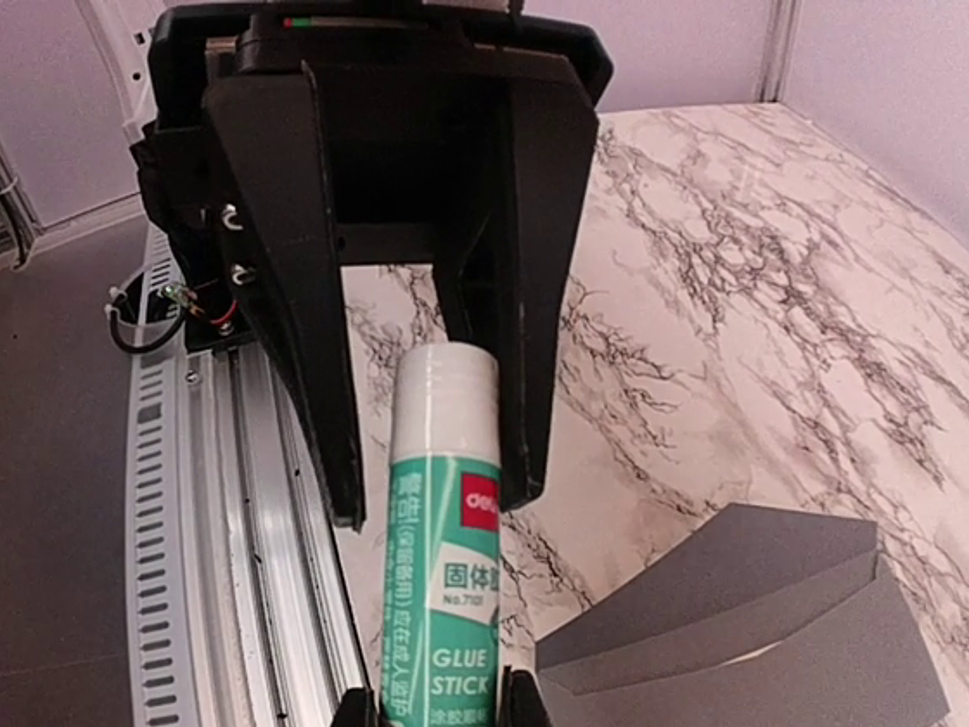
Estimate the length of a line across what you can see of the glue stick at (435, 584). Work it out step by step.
True size ≈ 1.7 cm
Edge pixels: (387, 583), (498, 586)
Size in the image = √((498 - 387)² + (586 - 583)²) = 111 px
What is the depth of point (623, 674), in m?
0.26
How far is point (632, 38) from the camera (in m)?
0.62
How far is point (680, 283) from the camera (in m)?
0.43
